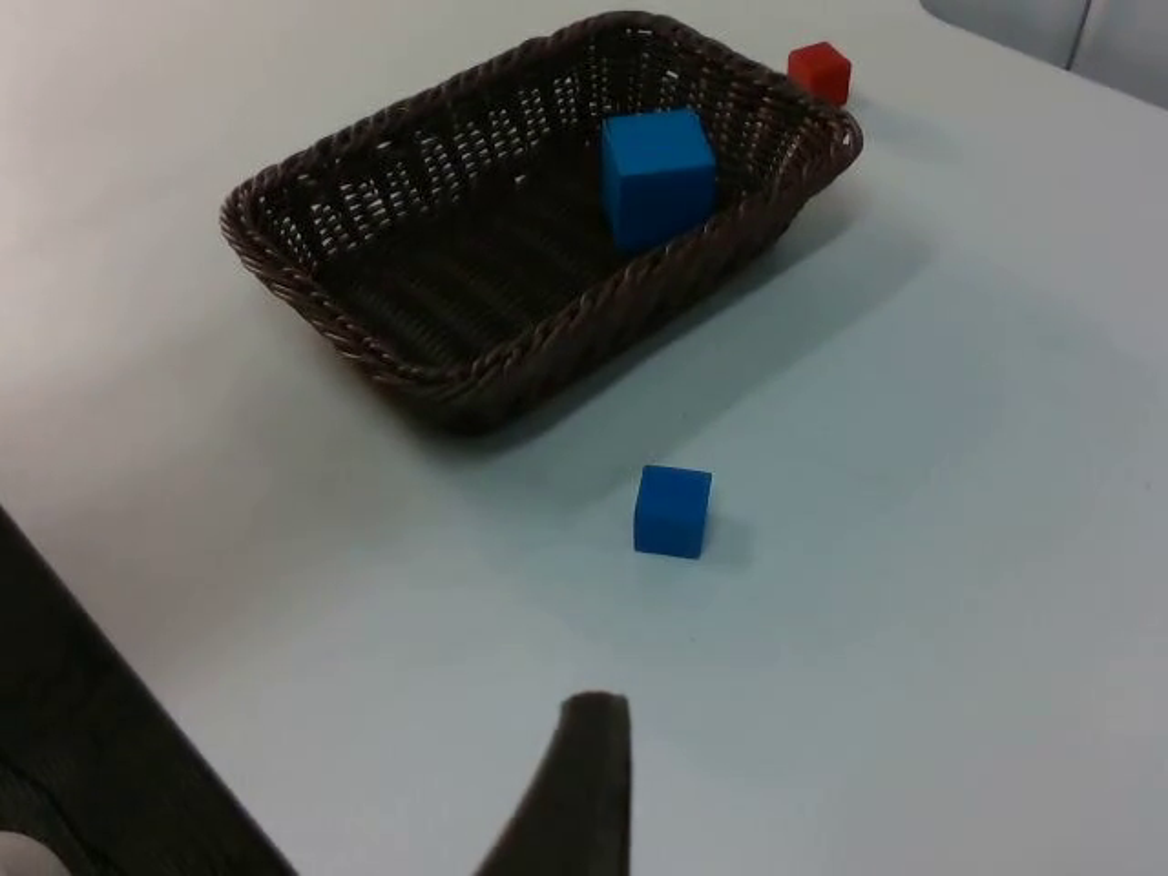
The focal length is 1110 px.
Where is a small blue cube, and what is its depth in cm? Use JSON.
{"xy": [654, 156], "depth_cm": 55.7}
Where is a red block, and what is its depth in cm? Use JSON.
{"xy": [816, 64], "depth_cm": 68.3}
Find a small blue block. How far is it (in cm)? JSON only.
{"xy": [676, 493], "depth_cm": 46.5}
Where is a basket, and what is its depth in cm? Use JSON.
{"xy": [435, 236], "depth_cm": 60.9}
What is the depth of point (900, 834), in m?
0.394
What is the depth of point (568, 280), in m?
0.584
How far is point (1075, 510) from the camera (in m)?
0.489
